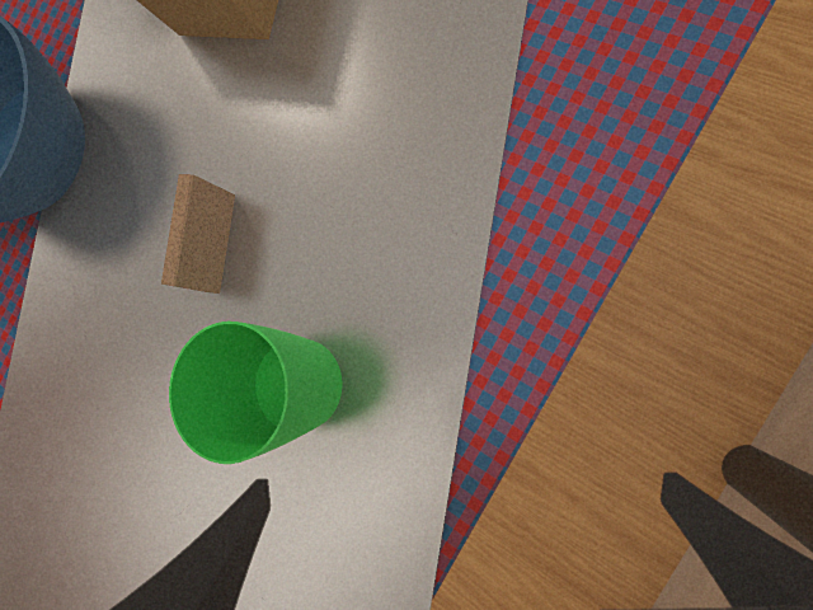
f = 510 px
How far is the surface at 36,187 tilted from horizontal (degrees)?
about 67°
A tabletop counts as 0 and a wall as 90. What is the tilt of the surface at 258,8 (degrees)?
about 90°
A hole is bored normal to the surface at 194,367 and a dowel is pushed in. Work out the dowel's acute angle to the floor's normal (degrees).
about 87°
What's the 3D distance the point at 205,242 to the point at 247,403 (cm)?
about 8.0cm
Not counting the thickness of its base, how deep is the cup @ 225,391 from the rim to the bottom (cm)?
about 5.0cm
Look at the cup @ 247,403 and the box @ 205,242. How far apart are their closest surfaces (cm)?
about 4.0cm
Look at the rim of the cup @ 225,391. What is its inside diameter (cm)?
about 5.1cm
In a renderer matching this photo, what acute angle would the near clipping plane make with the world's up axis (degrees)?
about 71°
